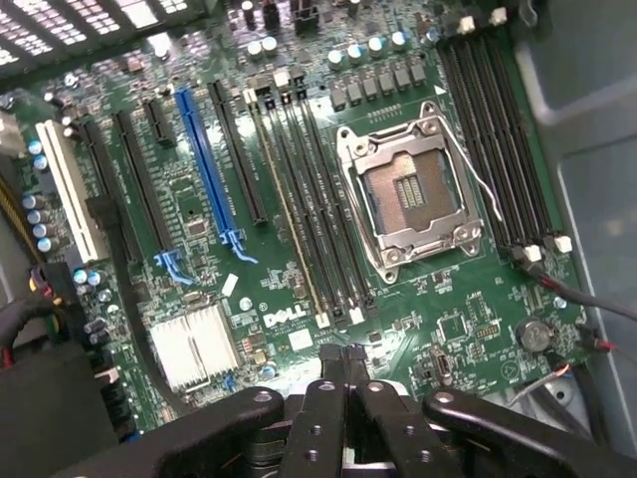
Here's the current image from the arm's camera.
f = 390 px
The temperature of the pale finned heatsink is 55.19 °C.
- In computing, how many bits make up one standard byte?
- Eight bits.
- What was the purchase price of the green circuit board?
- The photo does not show what the circuit board cost.
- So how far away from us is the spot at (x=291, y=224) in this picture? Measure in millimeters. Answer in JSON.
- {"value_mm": 244}
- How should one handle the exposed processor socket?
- Avoid touching its delicate contacts.
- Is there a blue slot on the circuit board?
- Yes, there is.
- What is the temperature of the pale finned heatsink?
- 55.19 °C
